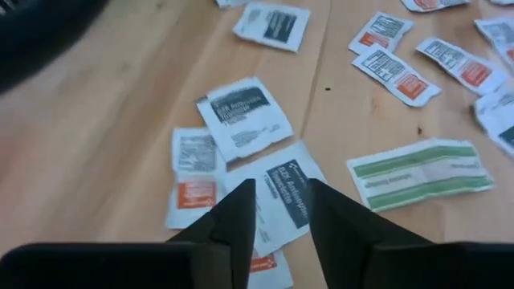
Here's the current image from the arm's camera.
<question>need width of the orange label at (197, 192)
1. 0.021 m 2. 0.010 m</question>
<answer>1</answer>
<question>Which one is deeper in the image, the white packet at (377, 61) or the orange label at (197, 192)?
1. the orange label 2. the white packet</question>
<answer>2</answer>
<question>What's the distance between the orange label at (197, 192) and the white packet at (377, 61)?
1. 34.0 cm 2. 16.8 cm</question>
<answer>2</answer>
